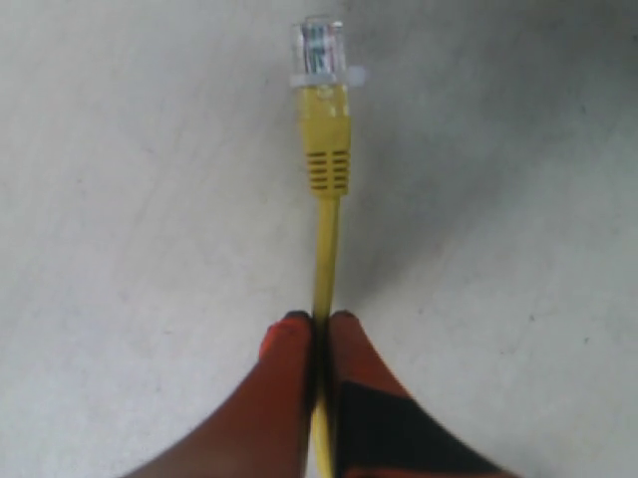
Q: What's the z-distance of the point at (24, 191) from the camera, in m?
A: About 0.137 meters from the camera.
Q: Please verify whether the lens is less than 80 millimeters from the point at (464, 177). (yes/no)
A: No
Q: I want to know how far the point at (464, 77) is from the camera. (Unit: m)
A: Close to 0.139 meters.
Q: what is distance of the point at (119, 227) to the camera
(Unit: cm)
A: 13.9 centimeters.
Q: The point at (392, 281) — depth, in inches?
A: I'd estimate 5.7 inches.
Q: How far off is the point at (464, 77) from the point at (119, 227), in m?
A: Roughly 0.106 meters.
